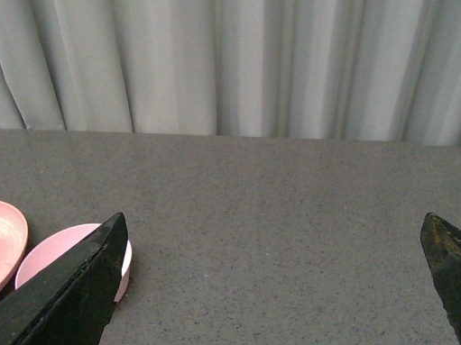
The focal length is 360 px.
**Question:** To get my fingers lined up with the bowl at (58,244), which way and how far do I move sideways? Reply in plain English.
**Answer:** Compared with the fingertips, the bowl at (58,244) sits off to the side by 22.9 centimetres to the left.

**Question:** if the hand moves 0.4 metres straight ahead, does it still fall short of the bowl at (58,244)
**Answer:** Nope

